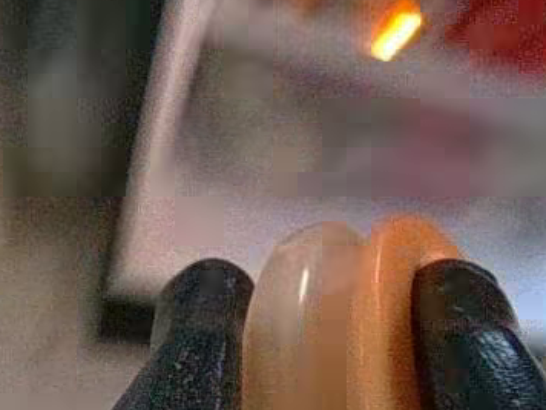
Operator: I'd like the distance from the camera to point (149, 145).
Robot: ~669 mm
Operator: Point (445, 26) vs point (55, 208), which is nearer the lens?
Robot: point (445, 26)
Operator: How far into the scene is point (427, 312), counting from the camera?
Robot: ~78 mm
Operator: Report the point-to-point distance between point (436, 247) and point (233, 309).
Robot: ~37 mm
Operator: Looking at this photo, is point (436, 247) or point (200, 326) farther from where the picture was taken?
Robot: point (436, 247)
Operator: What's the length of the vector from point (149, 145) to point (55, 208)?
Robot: ~196 mm
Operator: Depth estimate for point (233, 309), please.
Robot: ~84 mm
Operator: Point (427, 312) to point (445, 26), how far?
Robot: ~489 mm
